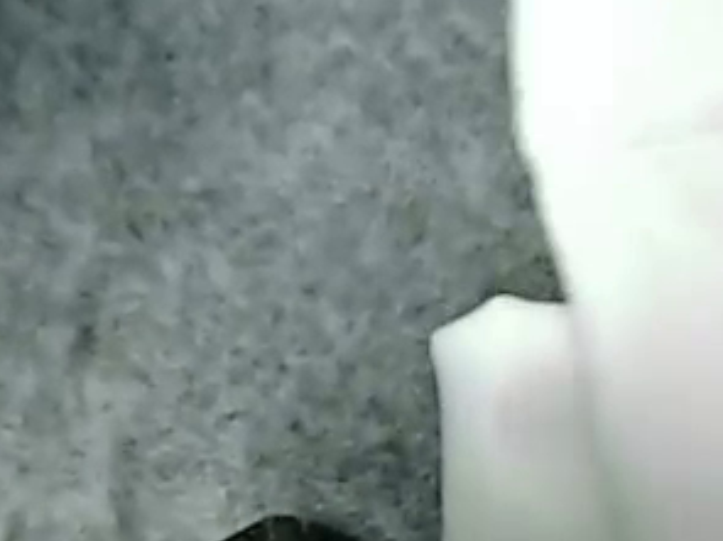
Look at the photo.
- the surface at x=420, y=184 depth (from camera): 12.2 centimeters
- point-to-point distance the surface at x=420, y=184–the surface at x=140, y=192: 3.0 centimeters
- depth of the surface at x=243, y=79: 11.7 centimeters
